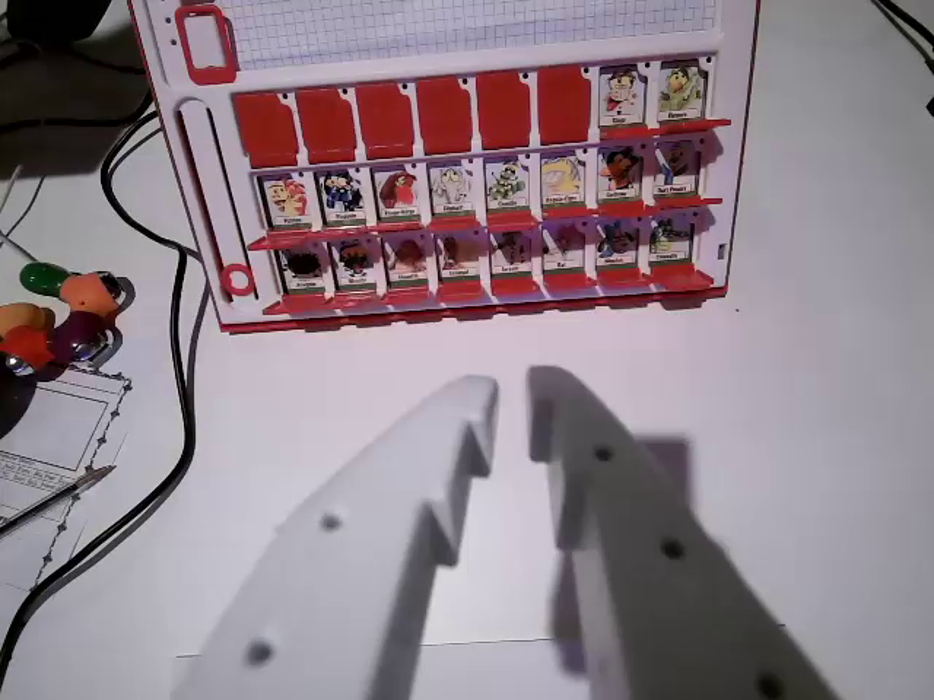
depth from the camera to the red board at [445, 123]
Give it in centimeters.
26.8 centimeters
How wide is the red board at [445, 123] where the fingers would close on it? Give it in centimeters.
2.8 centimeters
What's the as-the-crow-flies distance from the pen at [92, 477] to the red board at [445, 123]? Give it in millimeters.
279 millimeters
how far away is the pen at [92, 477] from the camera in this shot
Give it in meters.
0.286 meters
